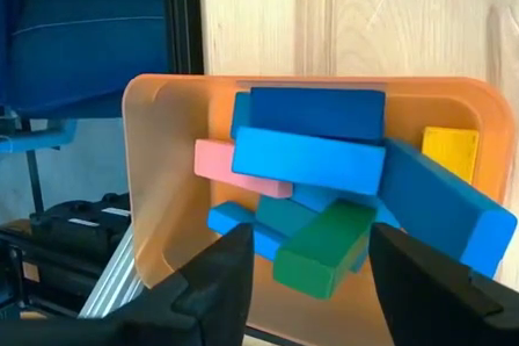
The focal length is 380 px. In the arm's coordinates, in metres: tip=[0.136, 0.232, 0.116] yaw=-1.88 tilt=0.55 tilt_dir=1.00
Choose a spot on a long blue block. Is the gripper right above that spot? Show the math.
Long blue block: at (446, 213)
Spot straight below the gripper: (390, 183)
Offset right in the image: about 0.028 m
Offset up in the image: about -0.002 m
Image right, in the arm's axes = (cos(yaw), sin(yaw)) = (cos(-1.88), sin(-1.88)) = (-0.304, -0.953)
Image up, in the arm's axes = (-sin(yaw), cos(yaw)) = (0.953, -0.304)
Move = offset right * image right + offset up * image up = 0.028 * (-0.304, -0.953) + (-0.002) * (0.953, -0.304) = (-0.010, -0.026) m
Goal = tip + move = (0.136, 0.232) + (-0.010, -0.026) = (0.126, 0.206) m
Length of the move = sqrt((-0.010)^2 + (-0.026)^2) = 0.028 m
Lined up (within 0.02 m)? 0.028 >= 0.02, so no
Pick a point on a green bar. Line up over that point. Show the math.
Green bar: at (318, 257)
Spot straight below the gripper: (390, 183)
Offset right in the image: about -0.014 m
Offset up in the image: about -0.021 m
Image right, in the arm's axes = (cos(yaw), sin(yaw)) = (cos(-1.88), sin(-1.88)) = (-0.304, -0.953)
Image up, in the arm's axes = (-sin(yaw), cos(yaw)) = (0.953, -0.304)
Move = offset right * image right + offset up * image up = -0.014 * (-0.304, -0.953) + (-0.021) * (0.953, -0.304) = (-0.016, 0.020) m
Goal = tip + move = (0.136, 0.232) + (-0.016, 0.020) = (0.120, 0.252) m
Length of the move = sqrt((-0.016)^2 + 0.020^2) = 0.026 m
Lined up to begin with (within 0.02 m)? 0.026 >= 0.02, so no
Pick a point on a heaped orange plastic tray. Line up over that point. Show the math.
Heaped orange plastic tray: at (178, 107)
Spot straight below the gripper: (390, 183)
Offset right in the image: about -0.129 m
Offset up in the image: about 0.031 m
Image right, in the arm's axes = (cos(yaw), sin(yaw)) = (cos(-1.88), sin(-1.88)) = (-0.304, -0.953)
Image up, in the arm's axes = (-sin(yaw), cos(yaw)) = (0.953, -0.304)
Move = offset right * image right + offset up * image up = -0.129 * (-0.304, -0.953) + 0.031 * (0.953, -0.304) = (0.069, 0.114) m
Goal = tip + move = (0.136, 0.232) + (0.069, 0.114) = (0.205, 0.346) m
Length of the move = sqrt(0.069^2 + 0.114^2) = 0.133 m
Lined up to begin with (within 0.02 m)? 0.133 >= 0.02, so no
